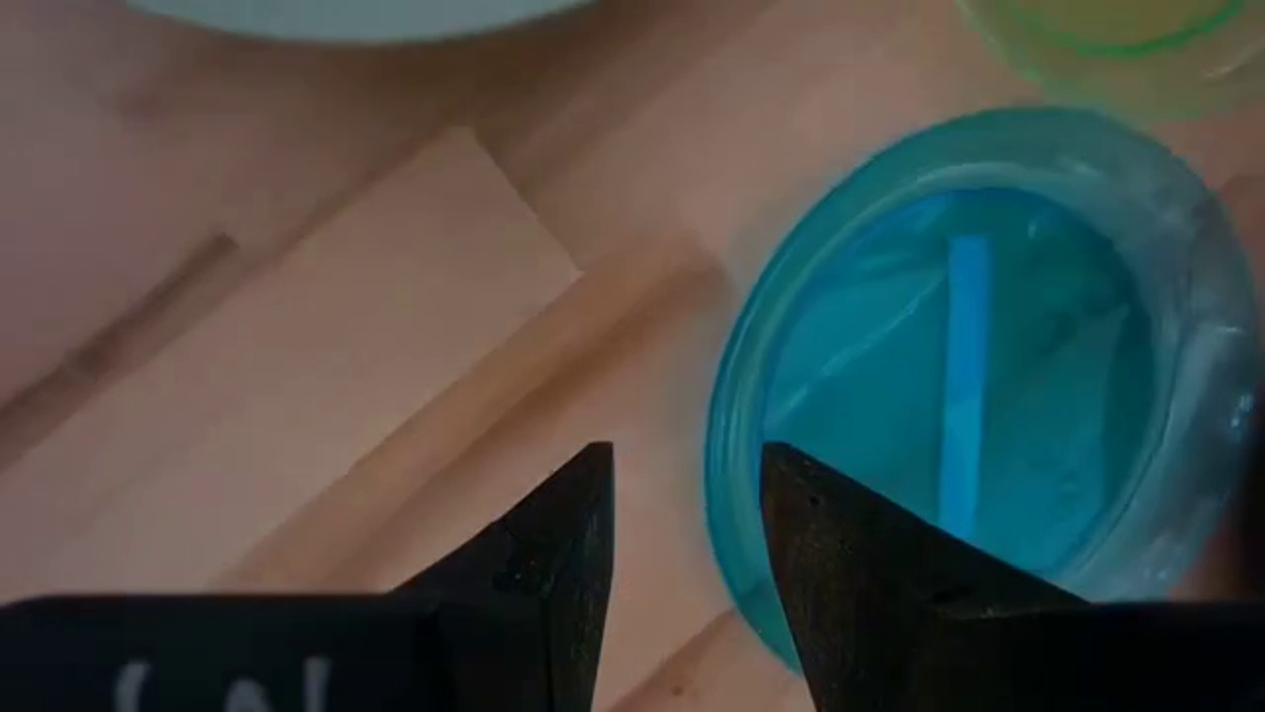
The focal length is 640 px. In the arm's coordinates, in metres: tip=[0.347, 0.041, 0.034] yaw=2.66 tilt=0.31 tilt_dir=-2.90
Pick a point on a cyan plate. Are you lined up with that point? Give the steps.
Cyan plate: pixel (1070, 376)
Going straight down, the gripper lands at: (634, 413)
Gap right in the picture ≈ 0.123 m
Gap up in the picture ≈ 0.004 m
Picture right, in the arm's axes = (cos(yaw), sin(yaw)) = (cos(2.66), sin(2.66)) = (-0.886, 0.463)
Picture up, in the arm's axes = (-sin(yaw), cos(yaw)) = (-0.463, -0.886)
Move = gap right · picture right + gap up · picture up = 0.123 · (-0.886, 0.463) + 0.004 · (-0.463, -0.886) = (-0.111, 0.053) m
Target = tip + move = (0.347, 0.041) + (-0.111, 0.053) = (0.236, 0.094) m
Length of the move = √((-0.111)² + 0.053²) = 0.123 m
Lined up (within 0.02 m)? 0.123 ≥ 0.02, so no
